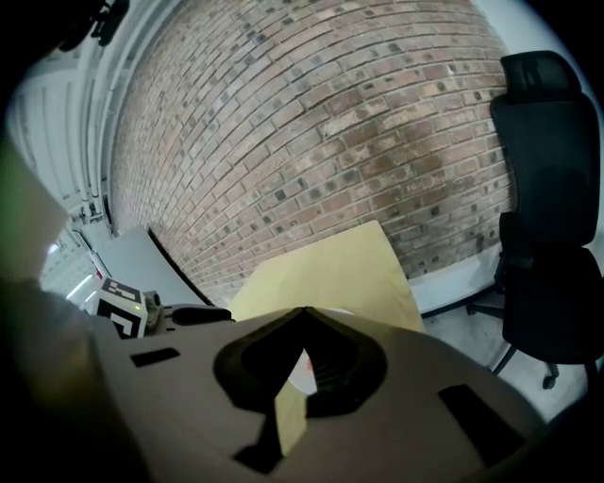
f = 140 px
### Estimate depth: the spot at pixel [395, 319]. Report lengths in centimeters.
18.5

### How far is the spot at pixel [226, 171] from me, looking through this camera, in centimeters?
54.5

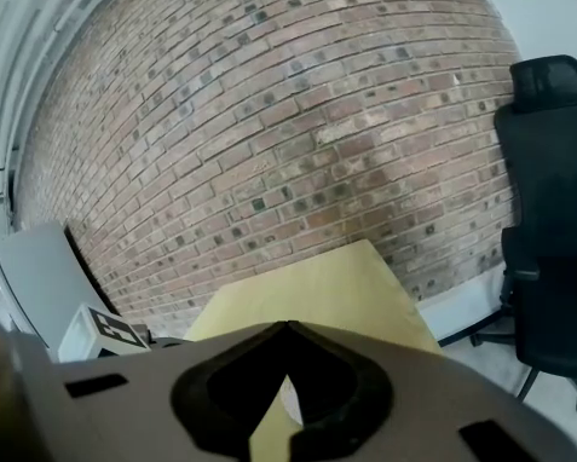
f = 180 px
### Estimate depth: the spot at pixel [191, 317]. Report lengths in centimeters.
84.3

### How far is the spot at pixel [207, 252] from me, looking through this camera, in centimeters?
69.0

